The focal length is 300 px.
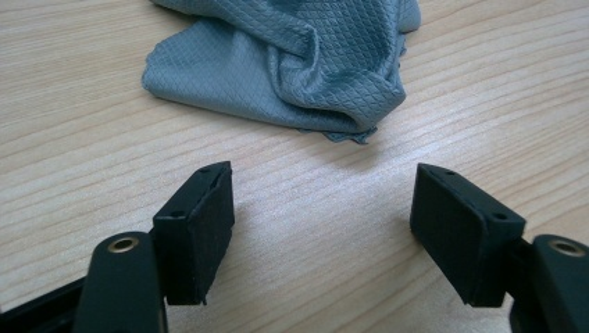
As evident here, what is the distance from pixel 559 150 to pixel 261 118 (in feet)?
0.40

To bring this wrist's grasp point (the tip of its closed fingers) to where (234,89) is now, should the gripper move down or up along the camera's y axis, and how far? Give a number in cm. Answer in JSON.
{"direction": "up", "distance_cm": 3.8}

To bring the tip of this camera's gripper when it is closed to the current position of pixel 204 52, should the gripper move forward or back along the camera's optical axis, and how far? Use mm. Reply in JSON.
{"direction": "forward", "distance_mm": 20}

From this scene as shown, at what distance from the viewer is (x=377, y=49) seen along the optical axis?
11.8 cm

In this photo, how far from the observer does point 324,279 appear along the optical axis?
0.316ft

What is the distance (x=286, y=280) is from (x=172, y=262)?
0.138 ft

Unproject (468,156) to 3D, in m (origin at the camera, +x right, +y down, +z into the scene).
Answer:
(0.070, -0.004, 0.121)

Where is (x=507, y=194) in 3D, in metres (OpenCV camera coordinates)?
(0.080, 0.010, 0.112)

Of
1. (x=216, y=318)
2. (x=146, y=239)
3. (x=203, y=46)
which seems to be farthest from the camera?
(x=203, y=46)

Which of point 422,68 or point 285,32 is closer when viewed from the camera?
point 285,32

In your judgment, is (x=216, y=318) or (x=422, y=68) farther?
(x=422, y=68)

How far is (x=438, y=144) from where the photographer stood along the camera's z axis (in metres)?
0.12

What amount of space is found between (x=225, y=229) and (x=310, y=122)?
56 mm

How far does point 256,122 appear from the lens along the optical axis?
0.420 feet

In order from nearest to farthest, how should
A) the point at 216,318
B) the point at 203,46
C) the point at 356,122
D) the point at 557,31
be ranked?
the point at 216,318 < the point at 356,122 < the point at 203,46 < the point at 557,31

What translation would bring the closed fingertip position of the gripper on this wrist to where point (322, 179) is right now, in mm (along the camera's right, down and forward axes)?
(1, -3, 1)

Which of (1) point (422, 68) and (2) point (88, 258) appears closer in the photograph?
(2) point (88, 258)

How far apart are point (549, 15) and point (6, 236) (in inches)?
10.72

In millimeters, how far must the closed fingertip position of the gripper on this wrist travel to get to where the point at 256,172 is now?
25

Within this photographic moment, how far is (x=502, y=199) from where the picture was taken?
0.11m

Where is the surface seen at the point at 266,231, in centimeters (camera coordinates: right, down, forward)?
(-1.0, 2.2, 10.4)

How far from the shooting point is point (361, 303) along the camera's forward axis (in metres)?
0.09

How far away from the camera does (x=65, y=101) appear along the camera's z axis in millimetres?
133

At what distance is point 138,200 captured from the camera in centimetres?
10.9

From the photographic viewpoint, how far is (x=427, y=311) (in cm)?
9.2

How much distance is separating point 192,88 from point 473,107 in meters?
0.12
